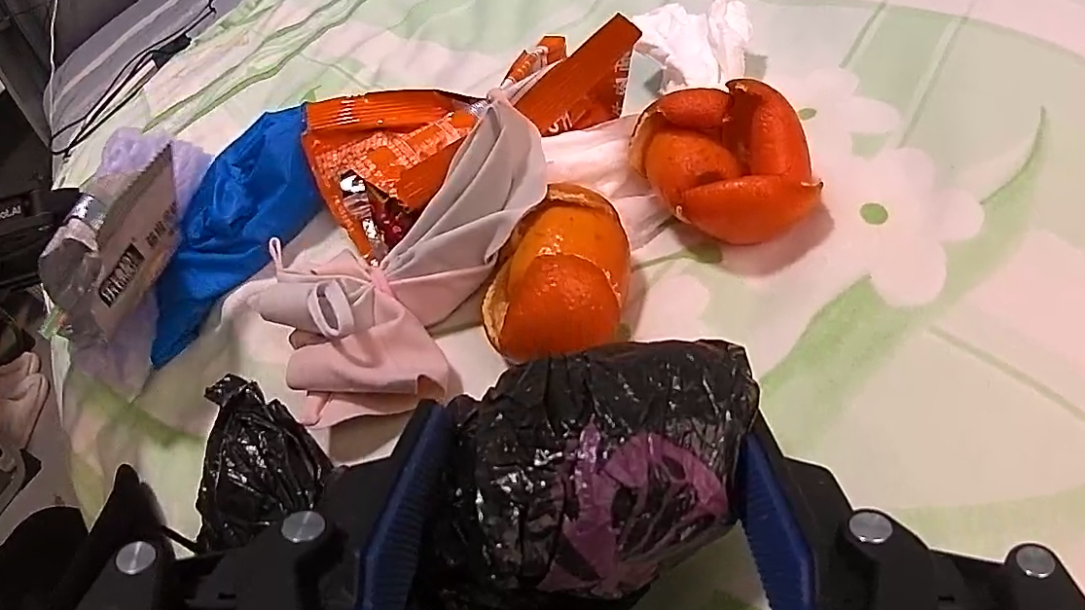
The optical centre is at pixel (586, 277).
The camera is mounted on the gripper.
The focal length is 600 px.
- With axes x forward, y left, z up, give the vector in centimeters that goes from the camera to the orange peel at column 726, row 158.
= 18.4, -4.4, 3.1
